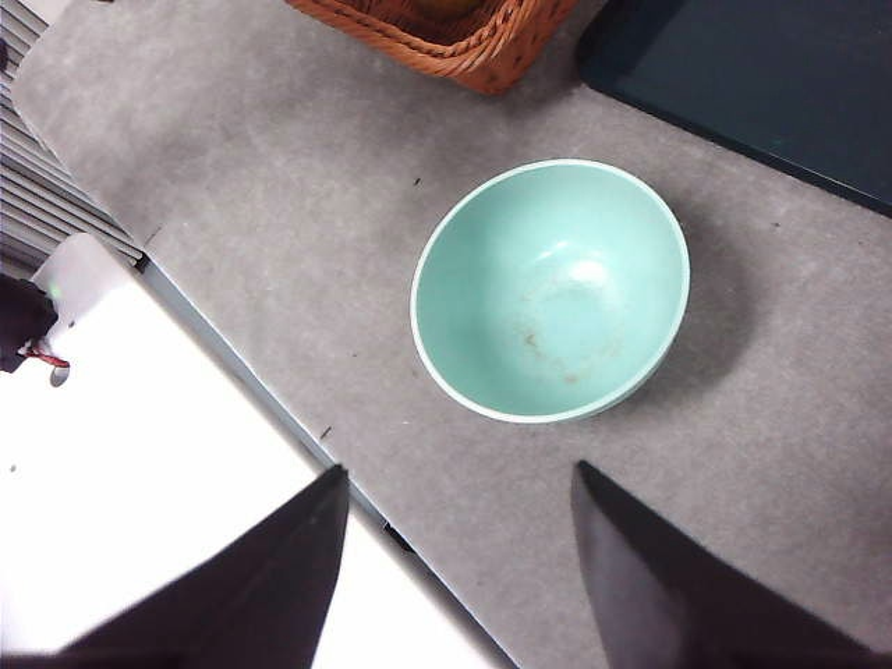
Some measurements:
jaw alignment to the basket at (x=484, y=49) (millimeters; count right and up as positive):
+13, +90
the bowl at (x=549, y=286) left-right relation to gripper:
right
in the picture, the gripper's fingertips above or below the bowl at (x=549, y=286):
below
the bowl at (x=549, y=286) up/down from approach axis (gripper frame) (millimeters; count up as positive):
-22
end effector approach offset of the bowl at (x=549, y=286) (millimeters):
203
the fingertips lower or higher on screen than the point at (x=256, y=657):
higher
